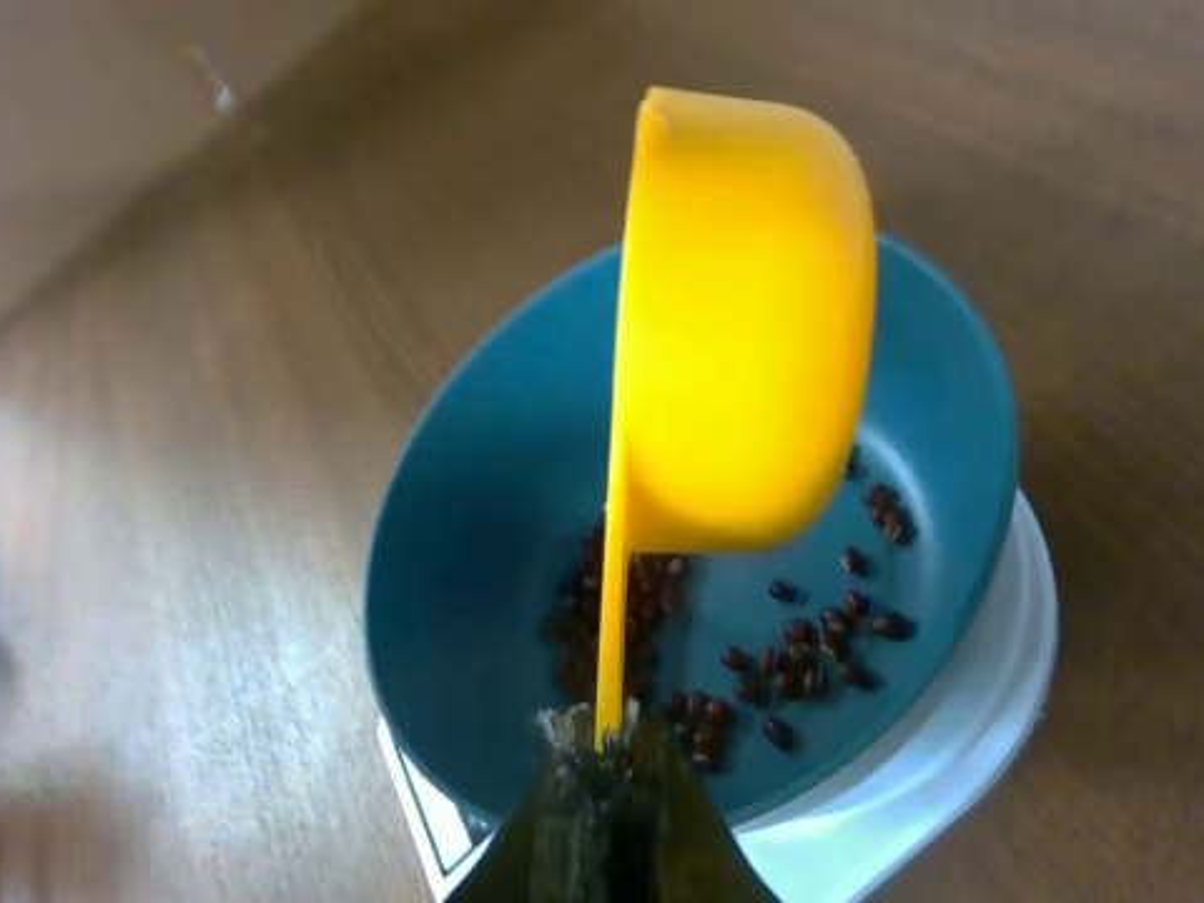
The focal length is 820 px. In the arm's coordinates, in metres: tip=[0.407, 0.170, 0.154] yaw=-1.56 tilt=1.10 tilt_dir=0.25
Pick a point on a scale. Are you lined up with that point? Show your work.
Scale: pixel (829, 844)
Where the gripper would land, going straight down: (773, 839)
Error right in the image ≈ -0.007 m (measured parallel to the ground, though from here the point appears right of the landing spot)
Error up in the image ≈ 0.012 m
Image right, in the arm's axes = (cos(yaw), sin(yaw)) = (cos(-1.56), sin(-1.56)) = (0.011, -1.000)
Image up, in the arm's axes = (-sin(yaw), cos(yaw)) = (1.000, 0.011)
Move = error right · image right + error up · image up = -0.007 · (0.011, -1.000) + 0.012 · (1.000, 0.011) = (0.012, 0.007) m
Goal = tip + move = (0.407, 0.170) + (0.012, 0.007) = (0.419, 0.177) m
Distance to move = √(0.012² + 0.007²) = 0.014 m
Lined up (within 0.02 m)? 0.014 < 0.02, so yes
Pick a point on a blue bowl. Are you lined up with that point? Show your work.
Blue bowl: pixel (495, 497)
Where the gripper would land, going straight down: (773, 839)
Error right in the image ≈ -0.091 m
Error up in the image ≈ 0.112 m
Image right, in the arm's axes = (cos(yaw), sin(yaw)) = (cos(-1.56), sin(-1.56)) = (0.011, -1.000)
Image up, in the arm's axes = (-sin(yaw), cos(yaw)) = (1.000, 0.011)
Move = error right · image right + error up · image up = -0.091 · (0.011, -1.000) + 0.112 · (1.000, 0.011) = (0.111, 0.092) m
Goal = tip + move = (0.407, 0.170) + (0.111, 0.092) = (0.518, 0.262) m
Distance to move = √(0.111² + 0.092²) = 0.144 m
Lined up (within 0.02 m)? 0.144 ≥ 0.02, so no
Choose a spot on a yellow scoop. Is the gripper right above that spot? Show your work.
Yellow scoop: pixel (751, 242)
Where the gripper would land, going straight down: (773, 839)
Error right in the image ≈ 0.028 m (measured parallel to the ground, though from here the point appears left of the landing spot)
Error up in the image ≈ 0.050 m
Image right, in the arm's axes = (cos(yaw), sin(yaw)) = (cos(-1.56), sin(-1.56)) = (0.011, -1.000)
Image up, in the arm's axes = (-sin(yaw), cos(yaw)) = (1.000, 0.011)
Move = error right · image right + error up · image up = 0.028 · (0.011, -1.000) + 0.050 · (1.000, 0.011) = (0.050, -0.027) m
Goal = tip + move = (0.407, 0.170) + (0.050, -0.027) = (0.457, 0.143) m
Distance to move = √(0.050² + (-0.027)²) = 0.057 m
Lined up (within 0.02 m)? 0.057 ≥ 0.02, so no
